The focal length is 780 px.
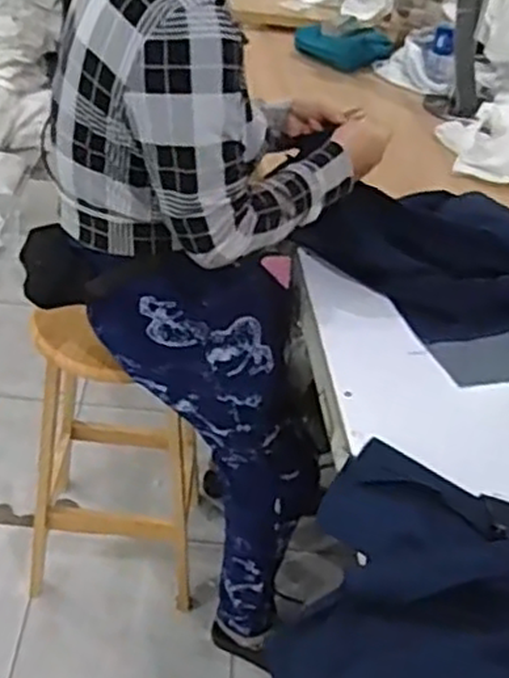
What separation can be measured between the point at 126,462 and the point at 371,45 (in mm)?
1059

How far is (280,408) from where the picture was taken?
1100 mm

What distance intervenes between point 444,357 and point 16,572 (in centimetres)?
91.6

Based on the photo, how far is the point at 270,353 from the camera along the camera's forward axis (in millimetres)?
1100

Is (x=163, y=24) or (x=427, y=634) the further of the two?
(x=163, y=24)

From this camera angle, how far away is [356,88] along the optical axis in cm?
168.3

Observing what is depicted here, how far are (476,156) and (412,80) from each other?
1.041ft

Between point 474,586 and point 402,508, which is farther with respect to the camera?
point 402,508

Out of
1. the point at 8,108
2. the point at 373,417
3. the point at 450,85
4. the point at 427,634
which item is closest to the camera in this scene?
the point at 427,634

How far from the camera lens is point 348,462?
81.4cm

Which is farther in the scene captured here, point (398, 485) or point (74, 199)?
point (74, 199)

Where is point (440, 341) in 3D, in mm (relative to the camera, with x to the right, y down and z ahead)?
(233, 4, 998)

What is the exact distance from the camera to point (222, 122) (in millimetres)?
839

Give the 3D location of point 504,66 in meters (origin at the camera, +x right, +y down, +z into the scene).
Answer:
(0.506, -0.553, 1.645)

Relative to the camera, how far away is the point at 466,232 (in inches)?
43.95

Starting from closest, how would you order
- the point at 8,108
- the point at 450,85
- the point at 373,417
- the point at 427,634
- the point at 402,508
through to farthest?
the point at 427,634, the point at 402,508, the point at 373,417, the point at 450,85, the point at 8,108

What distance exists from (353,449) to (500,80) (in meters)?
1.107

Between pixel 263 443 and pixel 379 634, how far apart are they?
20.48 inches

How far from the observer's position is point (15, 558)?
1.441m

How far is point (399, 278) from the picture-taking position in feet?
3.606

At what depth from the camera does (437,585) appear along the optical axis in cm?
63.9

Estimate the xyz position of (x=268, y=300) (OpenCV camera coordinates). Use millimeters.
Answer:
(19, -53, 1105)

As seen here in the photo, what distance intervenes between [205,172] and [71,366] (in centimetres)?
40.7
